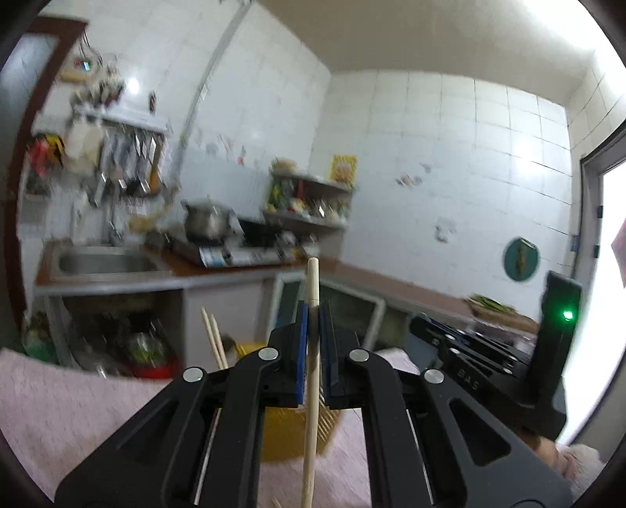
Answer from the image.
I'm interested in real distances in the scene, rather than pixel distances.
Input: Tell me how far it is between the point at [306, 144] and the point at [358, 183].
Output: 65 centimetres
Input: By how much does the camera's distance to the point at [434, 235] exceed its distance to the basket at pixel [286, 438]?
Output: 151 centimetres
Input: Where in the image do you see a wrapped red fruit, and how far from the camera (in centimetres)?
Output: Wrapped red fruit not visible
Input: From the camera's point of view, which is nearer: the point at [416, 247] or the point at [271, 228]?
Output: The point at [271, 228]
